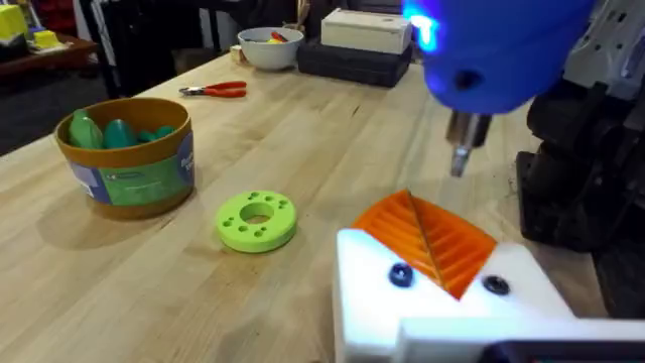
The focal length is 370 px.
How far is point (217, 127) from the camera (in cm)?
62.3
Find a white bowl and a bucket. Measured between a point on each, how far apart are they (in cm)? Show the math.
White bowl: at (272, 56), depth ≈ 82.3 cm
Bucket: at (135, 179), depth ≈ 38.8 cm
Difference in the image plane ≈ 29.6 cm
Depth difference = 82.3 - 38.8 = 43.5 cm
Straight-line distance = √(difference in the image plane² + depth difference²) = √(29.6² + 43.5²) = 52.6 cm
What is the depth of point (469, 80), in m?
0.091
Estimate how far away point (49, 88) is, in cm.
309.5
